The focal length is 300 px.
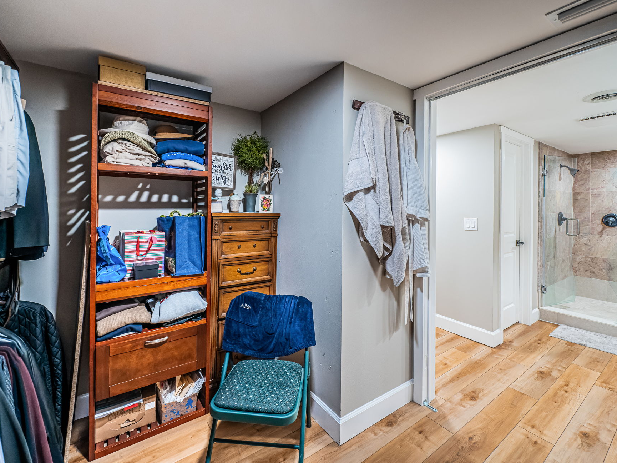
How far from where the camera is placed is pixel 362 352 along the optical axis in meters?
1.91

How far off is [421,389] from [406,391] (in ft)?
0.35

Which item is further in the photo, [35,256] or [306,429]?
[306,429]

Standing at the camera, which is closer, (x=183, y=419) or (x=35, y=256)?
(x=35, y=256)

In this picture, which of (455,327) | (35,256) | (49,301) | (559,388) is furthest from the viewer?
(455,327)

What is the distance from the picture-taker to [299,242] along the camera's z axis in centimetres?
219

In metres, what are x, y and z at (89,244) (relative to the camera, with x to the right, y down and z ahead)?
(-1.30, 0.08, 1.74)

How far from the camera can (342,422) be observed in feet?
5.90

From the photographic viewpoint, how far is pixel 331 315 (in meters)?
1.87

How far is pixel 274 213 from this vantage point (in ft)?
7.81

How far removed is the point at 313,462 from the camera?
165cm

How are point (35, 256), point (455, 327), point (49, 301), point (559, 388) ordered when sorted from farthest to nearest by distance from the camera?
point (455, 327), point (559, 388), point (49, 301), point (35, 256)

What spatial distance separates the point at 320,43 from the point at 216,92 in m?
1.00

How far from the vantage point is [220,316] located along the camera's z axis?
7.17 feet

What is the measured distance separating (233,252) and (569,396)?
2712 mm

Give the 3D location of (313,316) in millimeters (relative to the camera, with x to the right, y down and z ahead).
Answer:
(30, 565, 1970)

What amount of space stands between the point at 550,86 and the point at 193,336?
294 cm

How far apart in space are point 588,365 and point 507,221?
4.84ft

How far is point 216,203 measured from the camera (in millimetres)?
2235

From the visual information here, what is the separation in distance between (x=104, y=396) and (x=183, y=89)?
189cm

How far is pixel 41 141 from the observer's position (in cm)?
183

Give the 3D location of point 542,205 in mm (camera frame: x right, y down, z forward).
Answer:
(2365, -266, 3021)
